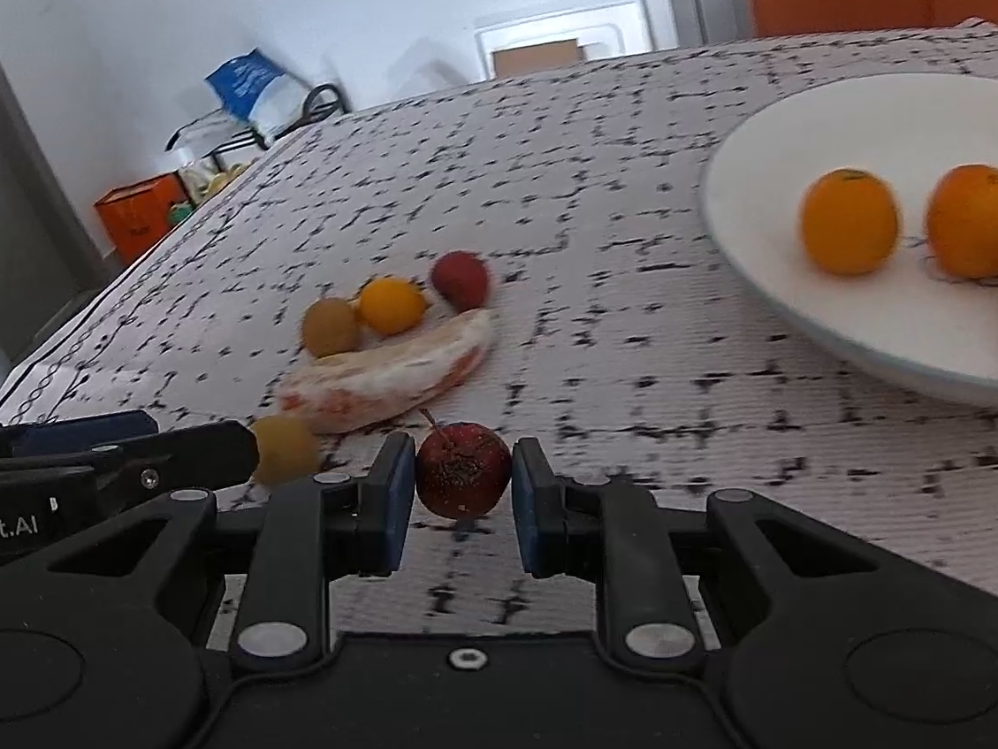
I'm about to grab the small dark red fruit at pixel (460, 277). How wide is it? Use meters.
Something like 0.025 m.

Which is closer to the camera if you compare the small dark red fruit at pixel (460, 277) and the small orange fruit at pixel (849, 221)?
The small orange fruit is in front.

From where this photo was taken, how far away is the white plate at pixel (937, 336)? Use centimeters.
Close to 16.9 cm.

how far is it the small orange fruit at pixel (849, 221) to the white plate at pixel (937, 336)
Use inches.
Looks like 1.9 in.

